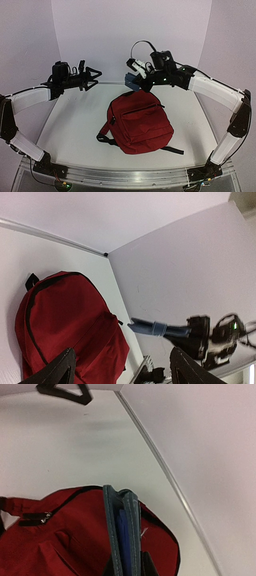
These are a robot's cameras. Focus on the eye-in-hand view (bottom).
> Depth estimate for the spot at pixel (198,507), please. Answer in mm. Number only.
554
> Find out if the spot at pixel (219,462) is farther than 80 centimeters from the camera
nope
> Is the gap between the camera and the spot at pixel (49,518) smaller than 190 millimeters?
nope
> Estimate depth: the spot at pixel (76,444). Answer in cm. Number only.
46
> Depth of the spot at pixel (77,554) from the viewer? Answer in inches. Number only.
10
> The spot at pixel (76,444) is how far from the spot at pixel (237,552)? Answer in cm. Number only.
66
